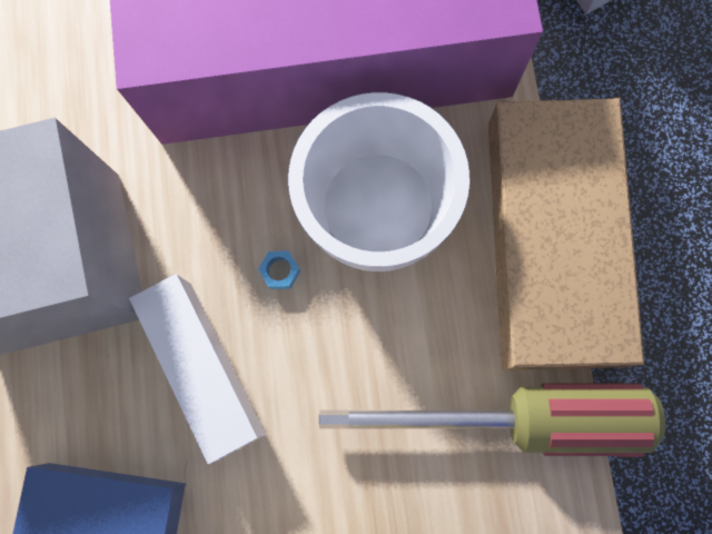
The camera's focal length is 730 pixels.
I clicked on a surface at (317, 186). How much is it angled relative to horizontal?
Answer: 80 degrees.
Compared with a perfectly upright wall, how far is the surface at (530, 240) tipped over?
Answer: 90 degrees.
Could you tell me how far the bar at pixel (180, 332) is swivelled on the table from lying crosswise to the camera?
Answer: 62 degrees.
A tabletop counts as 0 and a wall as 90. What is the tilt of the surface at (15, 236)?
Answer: 0 degrees.
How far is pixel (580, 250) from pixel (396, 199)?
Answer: 66 mm.
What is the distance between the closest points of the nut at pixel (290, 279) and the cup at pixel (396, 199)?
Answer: 12 mm.
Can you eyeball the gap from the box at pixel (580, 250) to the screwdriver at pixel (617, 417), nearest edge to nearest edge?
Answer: 5 mm.
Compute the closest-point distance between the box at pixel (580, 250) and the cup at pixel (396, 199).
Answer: 16 mm.
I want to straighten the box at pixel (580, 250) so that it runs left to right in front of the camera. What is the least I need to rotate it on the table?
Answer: 89 degrees.
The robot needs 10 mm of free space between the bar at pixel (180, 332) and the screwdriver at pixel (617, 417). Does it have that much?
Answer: Yes.
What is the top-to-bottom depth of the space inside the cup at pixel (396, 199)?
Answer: 34 mm.
